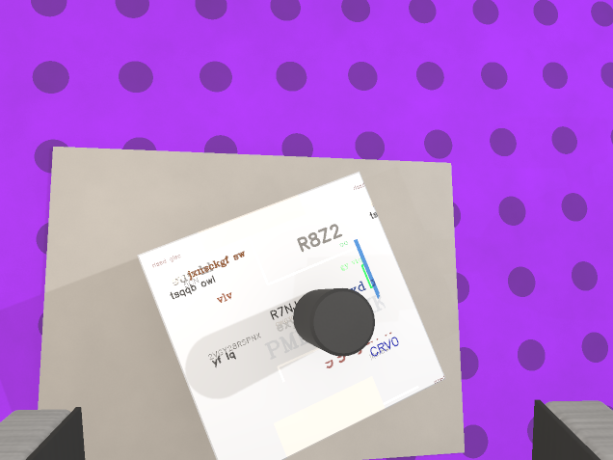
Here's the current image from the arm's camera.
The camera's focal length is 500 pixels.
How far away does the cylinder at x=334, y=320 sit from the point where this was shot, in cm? Estimated at 22 cm.
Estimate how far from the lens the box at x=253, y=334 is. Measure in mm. The box at x=253, y=334 sits about 258 mm away.
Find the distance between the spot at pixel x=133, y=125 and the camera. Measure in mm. Roughly 355 mm from the viewpoint.
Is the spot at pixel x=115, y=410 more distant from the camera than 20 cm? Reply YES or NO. YES.
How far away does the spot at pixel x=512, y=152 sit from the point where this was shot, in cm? I'd estimate 41 cm.
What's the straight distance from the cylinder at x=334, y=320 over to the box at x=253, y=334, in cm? Just about 6 cm.
